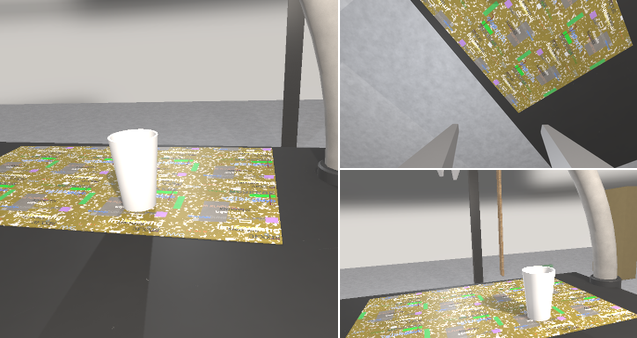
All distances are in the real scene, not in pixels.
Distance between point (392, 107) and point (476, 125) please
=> 75.0cm
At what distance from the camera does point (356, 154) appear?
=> 161.8cm
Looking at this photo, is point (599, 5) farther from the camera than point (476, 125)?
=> No
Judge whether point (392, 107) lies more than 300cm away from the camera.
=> No
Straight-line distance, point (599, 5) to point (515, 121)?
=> 40.0cm
